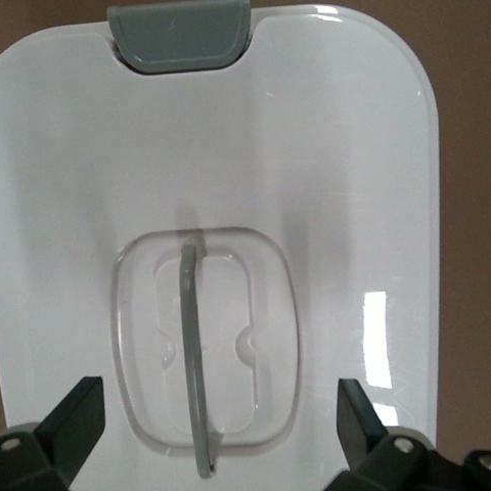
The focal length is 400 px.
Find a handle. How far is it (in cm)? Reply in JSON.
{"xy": [193, 250], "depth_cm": 19.1}
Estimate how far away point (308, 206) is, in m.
0.185
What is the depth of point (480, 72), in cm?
31.5
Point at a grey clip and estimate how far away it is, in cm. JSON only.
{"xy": [197, 35], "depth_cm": 16.9}
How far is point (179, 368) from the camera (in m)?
0.208
